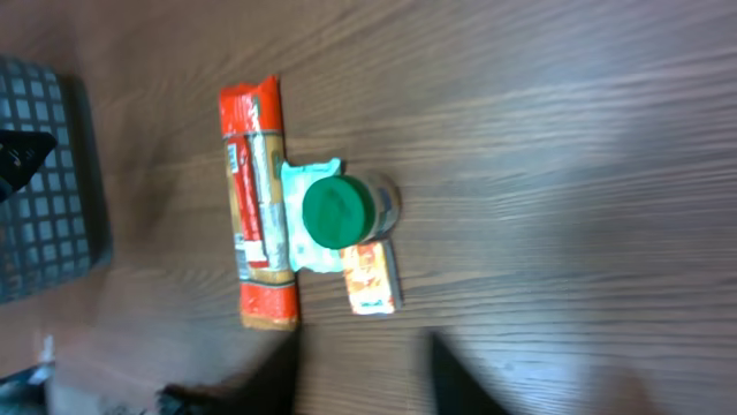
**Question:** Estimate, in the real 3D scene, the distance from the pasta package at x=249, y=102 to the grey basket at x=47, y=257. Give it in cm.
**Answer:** 41.4 cm

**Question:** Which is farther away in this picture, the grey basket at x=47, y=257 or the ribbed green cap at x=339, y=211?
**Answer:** the grey basket

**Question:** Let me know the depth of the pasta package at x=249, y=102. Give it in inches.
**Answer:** 16.7 in

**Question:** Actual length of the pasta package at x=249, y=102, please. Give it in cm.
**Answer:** 29.4 cm

